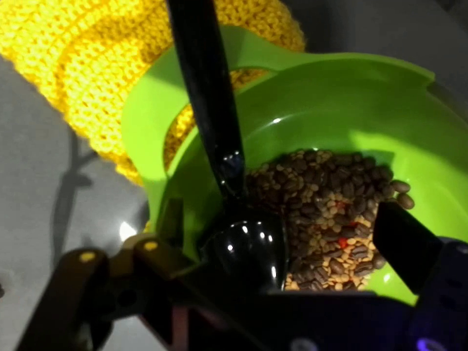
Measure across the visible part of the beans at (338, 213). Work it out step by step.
Physical size ≈ 9.8 cm
Endpoints: (314, 150), (364, 282)
Size in pixels = √((364 − 314)² + (282 − 150)²) = 141 px
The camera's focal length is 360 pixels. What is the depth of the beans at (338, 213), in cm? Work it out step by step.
Distance = focal length × physical size / size in pixels = 360 × 9.8 / 141 = 25.0 cm
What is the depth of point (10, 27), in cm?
24.0
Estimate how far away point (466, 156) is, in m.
0.193
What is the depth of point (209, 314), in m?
0.083
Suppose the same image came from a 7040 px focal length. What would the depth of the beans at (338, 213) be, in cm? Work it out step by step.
Distance = focal length × physical size / size in pixels = 7040 × 9.8 / 141 = 489.3 cm
